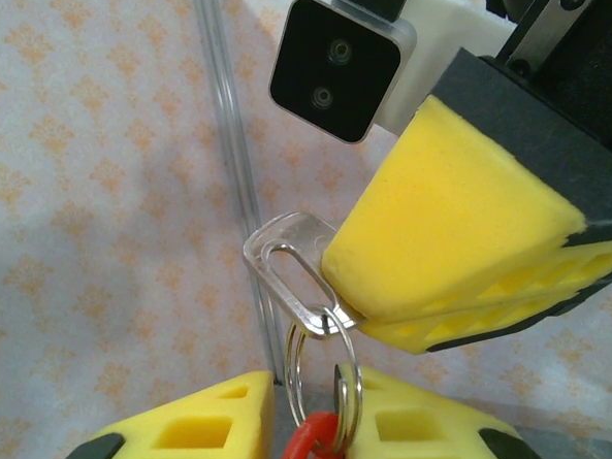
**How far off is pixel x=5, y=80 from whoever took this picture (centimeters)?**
52.9 cm

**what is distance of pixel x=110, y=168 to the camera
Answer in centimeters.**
63.8 cm

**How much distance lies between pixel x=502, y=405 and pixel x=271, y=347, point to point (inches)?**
18.1 in

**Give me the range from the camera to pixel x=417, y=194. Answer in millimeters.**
69 mm

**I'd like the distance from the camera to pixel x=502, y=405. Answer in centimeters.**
66.5 cm

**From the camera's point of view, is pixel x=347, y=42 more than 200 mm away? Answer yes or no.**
No

